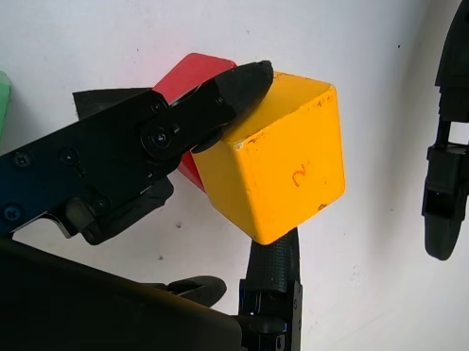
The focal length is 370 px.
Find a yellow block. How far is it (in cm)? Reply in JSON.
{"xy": [281, 160], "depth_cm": 13.4}
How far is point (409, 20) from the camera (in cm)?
26.3
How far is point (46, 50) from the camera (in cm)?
16.6
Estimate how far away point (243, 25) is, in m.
0.205
